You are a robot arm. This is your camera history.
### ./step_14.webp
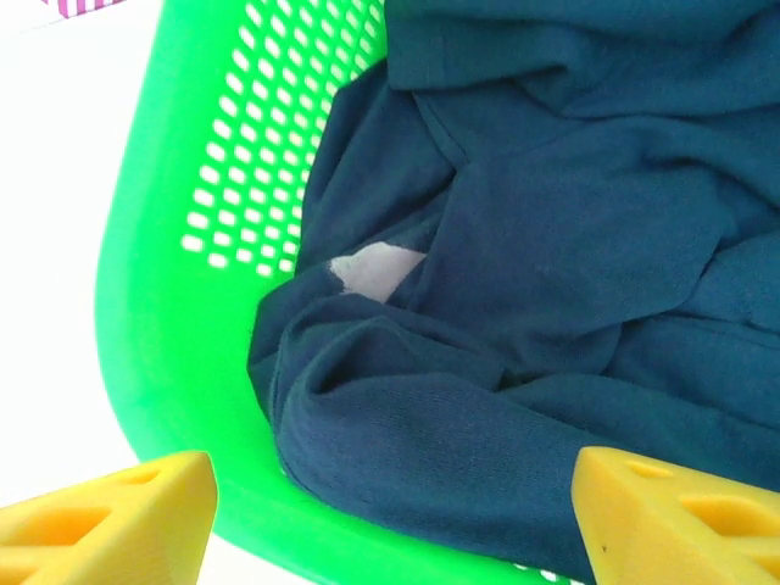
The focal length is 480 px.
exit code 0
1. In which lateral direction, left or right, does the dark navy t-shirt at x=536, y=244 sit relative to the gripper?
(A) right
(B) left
(A)
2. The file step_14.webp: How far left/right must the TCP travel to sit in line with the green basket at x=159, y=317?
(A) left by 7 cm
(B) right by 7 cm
(A)
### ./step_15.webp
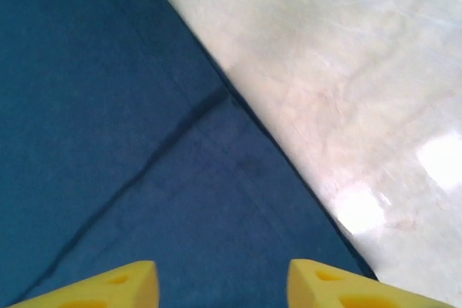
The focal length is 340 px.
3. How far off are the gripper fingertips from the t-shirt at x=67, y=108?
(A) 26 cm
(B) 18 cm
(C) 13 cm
(C)
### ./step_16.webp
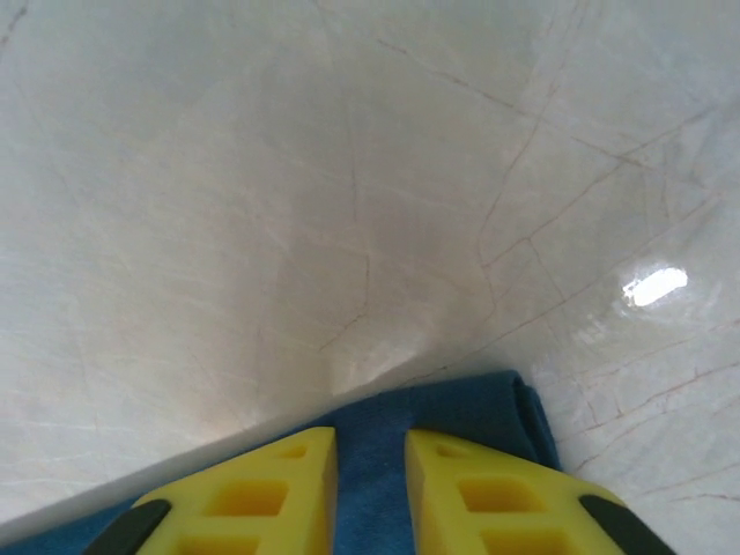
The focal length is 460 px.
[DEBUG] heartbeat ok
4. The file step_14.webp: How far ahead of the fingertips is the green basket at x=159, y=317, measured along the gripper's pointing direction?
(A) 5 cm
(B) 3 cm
(A)
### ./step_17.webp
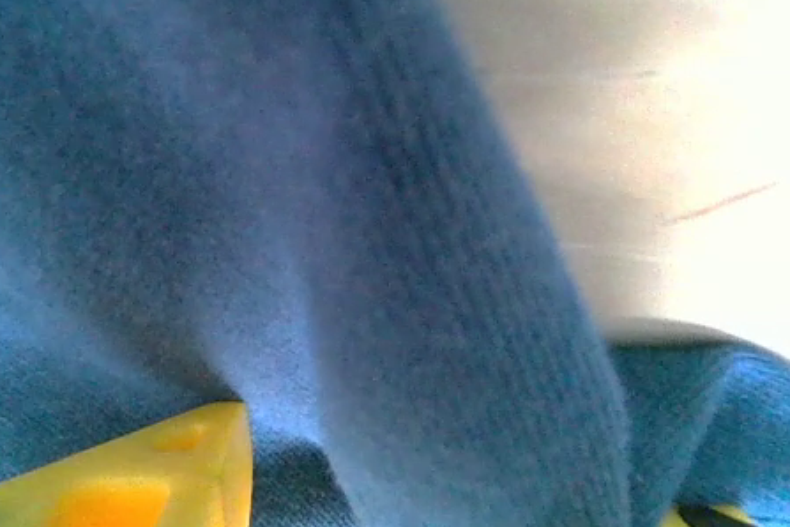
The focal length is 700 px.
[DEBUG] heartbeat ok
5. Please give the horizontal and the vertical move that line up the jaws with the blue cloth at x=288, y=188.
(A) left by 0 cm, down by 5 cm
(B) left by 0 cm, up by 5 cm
(B)
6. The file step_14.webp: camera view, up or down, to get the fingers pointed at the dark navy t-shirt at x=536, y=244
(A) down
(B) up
(B)
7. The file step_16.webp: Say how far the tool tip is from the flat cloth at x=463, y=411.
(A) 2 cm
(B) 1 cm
(A)
